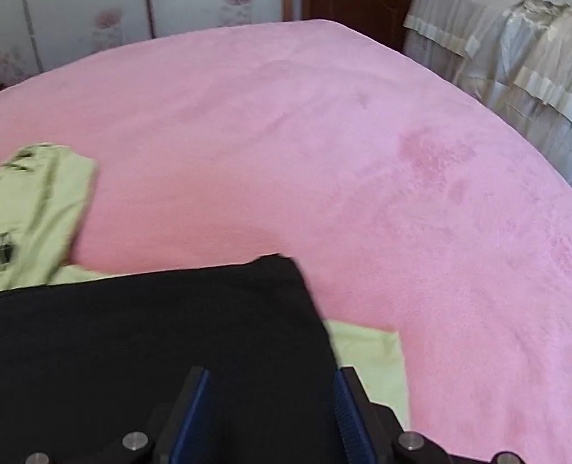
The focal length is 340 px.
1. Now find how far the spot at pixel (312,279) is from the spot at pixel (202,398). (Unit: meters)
I'd say 0.135 m.
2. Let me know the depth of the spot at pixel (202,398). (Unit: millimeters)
I'd estimate 94 mm.
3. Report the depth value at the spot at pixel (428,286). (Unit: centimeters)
I'd say 21.5 cm.
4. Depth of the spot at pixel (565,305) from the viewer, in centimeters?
Close to 20.1 cm.
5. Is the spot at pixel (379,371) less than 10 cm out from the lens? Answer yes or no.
No
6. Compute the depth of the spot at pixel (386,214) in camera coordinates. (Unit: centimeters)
Maybe 26.9 cm.
